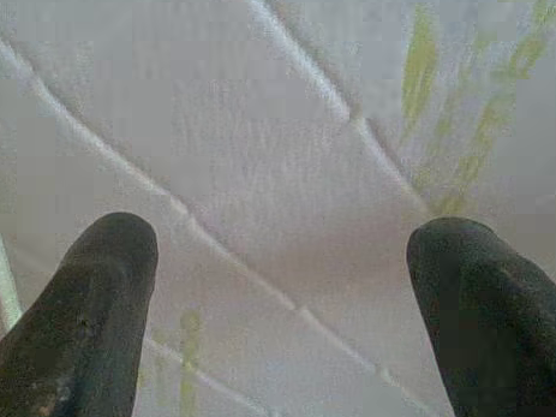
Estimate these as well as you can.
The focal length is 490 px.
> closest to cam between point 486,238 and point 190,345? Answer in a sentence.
Of point 486,238 and point 190,345, the lower depth value goes to point 486,238.
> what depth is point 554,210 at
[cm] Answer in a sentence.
The z-distance from the camera to point 554,210 is 23.1cm.
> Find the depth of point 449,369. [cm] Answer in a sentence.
In camera coordinates, point 449,369 has a depth of 8.5cm.
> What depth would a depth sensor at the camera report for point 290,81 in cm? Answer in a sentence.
The distance from the camera to point 290,81 is 18.0cm.
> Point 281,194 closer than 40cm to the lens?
yes
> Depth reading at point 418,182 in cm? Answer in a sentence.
The z-distance from the camera to point 418,182 is 21.5cm.
